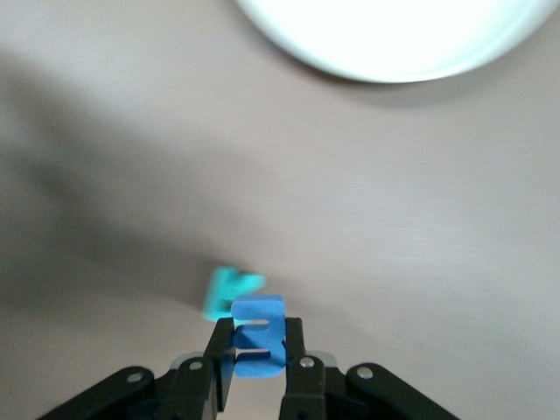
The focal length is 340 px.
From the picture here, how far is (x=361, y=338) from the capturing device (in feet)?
0.71

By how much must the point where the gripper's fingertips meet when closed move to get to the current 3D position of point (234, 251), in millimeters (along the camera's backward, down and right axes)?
(-46, -35, -19)

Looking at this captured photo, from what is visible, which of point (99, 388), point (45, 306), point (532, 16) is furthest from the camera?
point (45, 306)

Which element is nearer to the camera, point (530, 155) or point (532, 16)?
point (532, 16)

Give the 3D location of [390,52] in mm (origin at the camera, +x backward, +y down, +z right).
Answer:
(-194, -92, 63)

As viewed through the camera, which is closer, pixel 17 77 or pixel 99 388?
pixel 99 388

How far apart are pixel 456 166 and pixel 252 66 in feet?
0.47

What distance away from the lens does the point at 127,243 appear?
20.7cm

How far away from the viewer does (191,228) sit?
208mm

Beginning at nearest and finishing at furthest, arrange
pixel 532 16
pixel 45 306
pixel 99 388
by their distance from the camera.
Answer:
pixel 99 388 → pixel 532 16 → pixel 45 306

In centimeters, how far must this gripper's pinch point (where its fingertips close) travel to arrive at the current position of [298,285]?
5.6

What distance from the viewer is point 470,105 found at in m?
0.21

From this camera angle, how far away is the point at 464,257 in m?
0.22

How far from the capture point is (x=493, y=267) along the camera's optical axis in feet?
0.72

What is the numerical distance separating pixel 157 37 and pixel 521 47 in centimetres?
22.5

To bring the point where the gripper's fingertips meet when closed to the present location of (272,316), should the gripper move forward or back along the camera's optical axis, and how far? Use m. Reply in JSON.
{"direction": "back", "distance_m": 0.018}

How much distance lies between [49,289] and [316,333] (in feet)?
0.55

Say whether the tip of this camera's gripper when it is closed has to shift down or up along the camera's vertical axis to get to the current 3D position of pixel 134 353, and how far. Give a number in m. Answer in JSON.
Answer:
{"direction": "down", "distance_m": 0.030}

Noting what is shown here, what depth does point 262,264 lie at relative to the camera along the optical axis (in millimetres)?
212

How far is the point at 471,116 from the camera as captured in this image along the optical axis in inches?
8.34

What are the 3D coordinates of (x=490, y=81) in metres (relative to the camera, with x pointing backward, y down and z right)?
(-0.211, -0.082, 0.131)

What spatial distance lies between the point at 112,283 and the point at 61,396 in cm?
8.0

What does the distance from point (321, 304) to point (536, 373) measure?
15.4 cm

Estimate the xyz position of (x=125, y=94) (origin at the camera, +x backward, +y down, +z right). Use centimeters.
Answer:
(-20.2, -7.0, -9.4)

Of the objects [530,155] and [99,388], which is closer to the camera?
[99,388]

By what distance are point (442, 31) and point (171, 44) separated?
0.16 m

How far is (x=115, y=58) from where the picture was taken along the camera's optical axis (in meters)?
0.20
